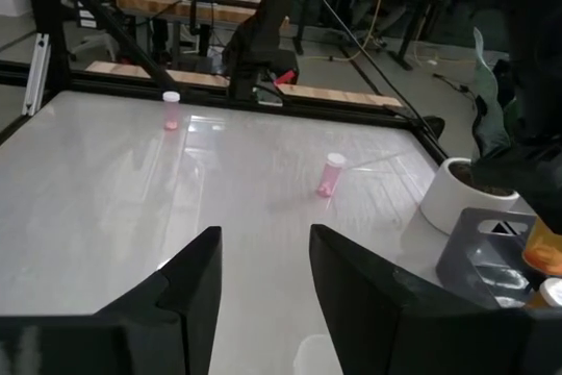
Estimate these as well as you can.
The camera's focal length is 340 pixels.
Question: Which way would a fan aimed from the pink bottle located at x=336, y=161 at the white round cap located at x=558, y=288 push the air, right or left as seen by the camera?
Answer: Right.

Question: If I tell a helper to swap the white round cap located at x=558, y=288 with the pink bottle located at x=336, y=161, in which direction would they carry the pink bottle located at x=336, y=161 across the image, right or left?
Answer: Right.

